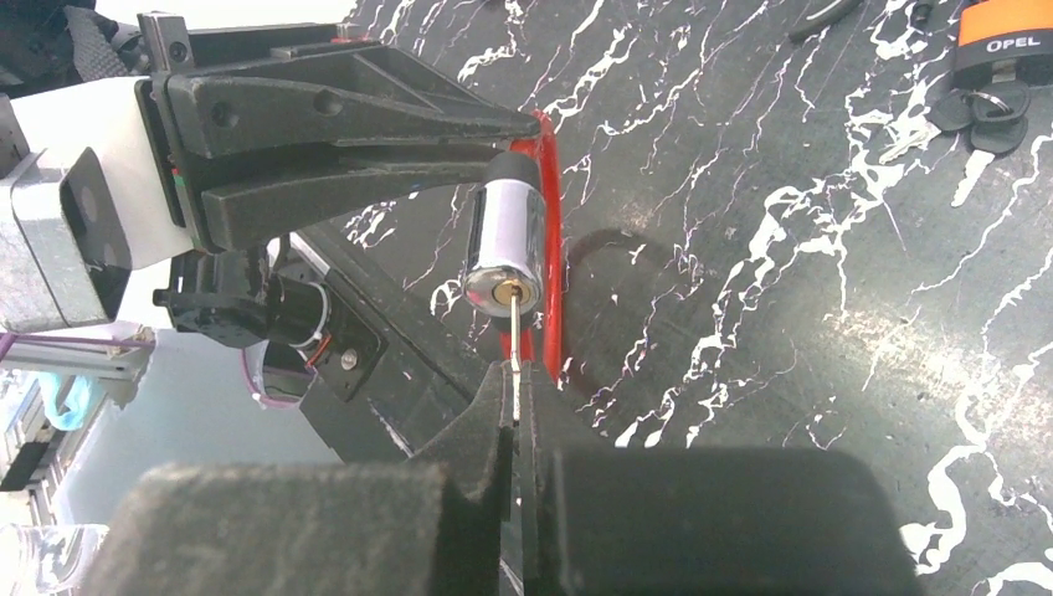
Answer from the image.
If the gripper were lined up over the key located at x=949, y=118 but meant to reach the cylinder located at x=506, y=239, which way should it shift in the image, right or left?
left
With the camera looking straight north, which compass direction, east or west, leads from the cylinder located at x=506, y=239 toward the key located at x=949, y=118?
east
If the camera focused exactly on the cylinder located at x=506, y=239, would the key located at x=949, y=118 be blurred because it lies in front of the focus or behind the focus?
behind the focus
